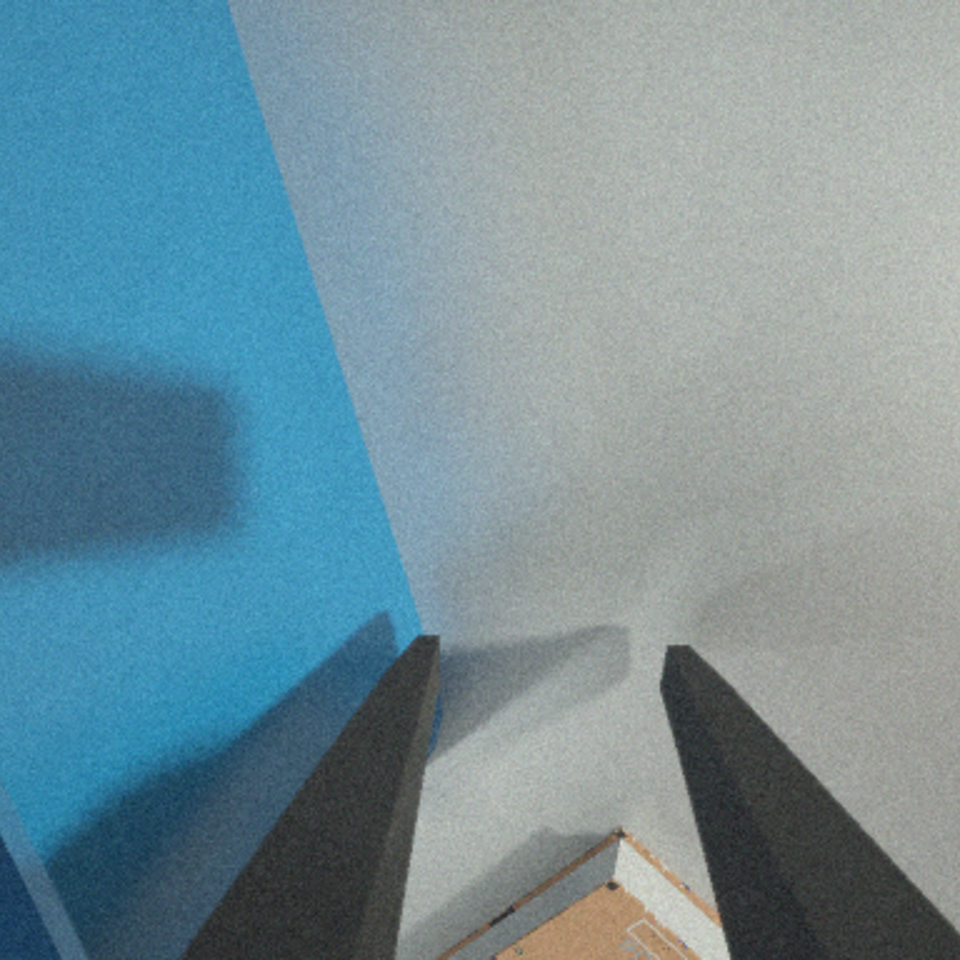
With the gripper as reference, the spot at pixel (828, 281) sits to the right.
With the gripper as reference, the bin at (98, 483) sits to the left.
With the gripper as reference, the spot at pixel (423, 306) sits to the left.
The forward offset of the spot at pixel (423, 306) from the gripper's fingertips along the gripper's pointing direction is 0.03 meters.
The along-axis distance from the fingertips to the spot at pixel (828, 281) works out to 0.01 meters.
